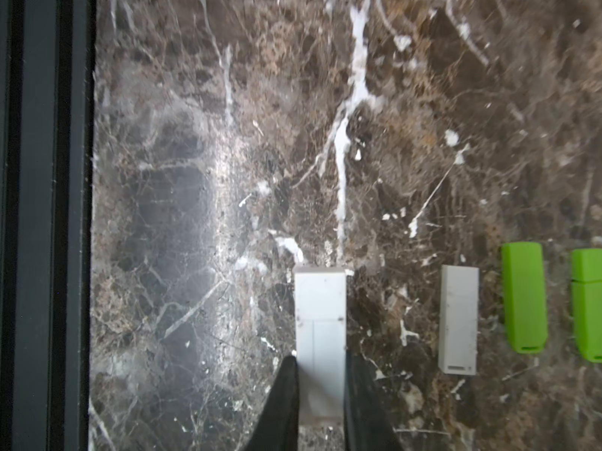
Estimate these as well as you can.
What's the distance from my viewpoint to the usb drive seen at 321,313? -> 8.7 centimeters, roughly.
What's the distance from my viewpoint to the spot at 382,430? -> 5.9 centimeters, roughly.
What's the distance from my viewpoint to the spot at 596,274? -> 12.8 centimeters, roughly.
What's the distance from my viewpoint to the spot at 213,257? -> 15.7 centimeters, roughly.
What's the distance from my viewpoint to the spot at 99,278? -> 16.3 centimeters, roughly.
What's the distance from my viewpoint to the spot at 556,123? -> 14.1 centimeters, roughly.
